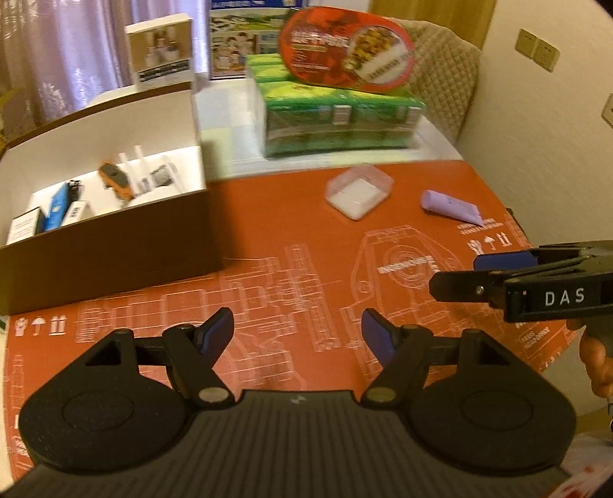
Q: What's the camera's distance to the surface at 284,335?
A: The surface at 284,335 sits about 26.6 cm away.
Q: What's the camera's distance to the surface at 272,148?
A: The surface at 272,148 sits about 40.7 cm away.
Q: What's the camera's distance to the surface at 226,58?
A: The surface at 226,58 sits about 55.2 cm away.
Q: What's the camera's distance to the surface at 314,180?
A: The surface at 314,180 sits about 40.3 cm away.
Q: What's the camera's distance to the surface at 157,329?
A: The surface at 157,329 sits about 25.5 cm away.
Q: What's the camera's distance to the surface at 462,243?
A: The surface at 462,243 sits about 35.7 cm away.
